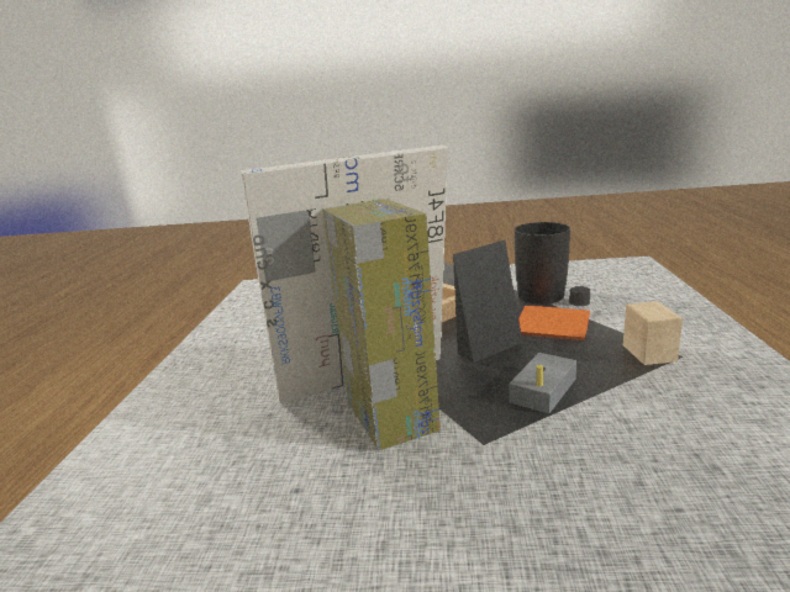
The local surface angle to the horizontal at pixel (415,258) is 90 degrees.
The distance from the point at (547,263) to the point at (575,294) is 5.0 cm.
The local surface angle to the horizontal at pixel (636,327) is 90 degrees.
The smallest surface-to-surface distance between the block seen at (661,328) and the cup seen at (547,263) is 12.1 cm.
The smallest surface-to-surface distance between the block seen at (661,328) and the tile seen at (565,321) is 3.5 cm.
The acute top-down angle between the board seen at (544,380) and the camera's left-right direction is 54 degrees.
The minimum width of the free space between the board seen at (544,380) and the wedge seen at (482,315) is 4.9 cm.
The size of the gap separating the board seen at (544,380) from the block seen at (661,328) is 6.7 cm.
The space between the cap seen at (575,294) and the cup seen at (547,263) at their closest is 0.7 cm.
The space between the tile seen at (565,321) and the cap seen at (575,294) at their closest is 2.0 cm.
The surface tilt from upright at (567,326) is 90 degrees.
